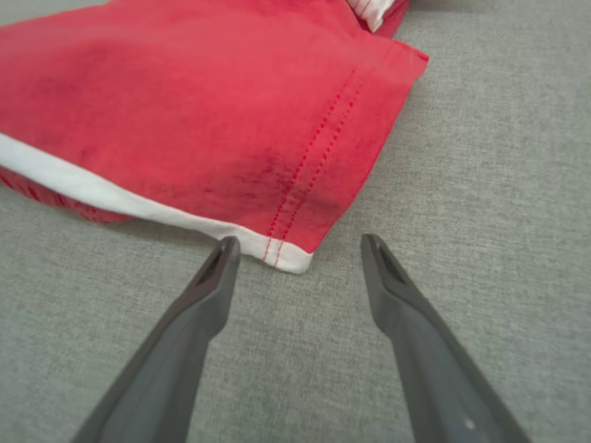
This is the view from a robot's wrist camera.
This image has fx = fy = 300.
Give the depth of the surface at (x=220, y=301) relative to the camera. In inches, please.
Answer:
3.3 inches or so.
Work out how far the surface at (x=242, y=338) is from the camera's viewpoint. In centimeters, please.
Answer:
I'd say 10.8 centimeters.
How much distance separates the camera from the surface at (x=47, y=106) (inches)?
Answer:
It's roughly 3.9 inches from the lens.
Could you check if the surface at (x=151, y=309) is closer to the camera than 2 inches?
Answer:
no
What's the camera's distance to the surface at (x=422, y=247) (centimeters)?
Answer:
Depth: 11.4 centimeters.
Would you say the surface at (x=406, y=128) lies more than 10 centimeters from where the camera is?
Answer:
yes
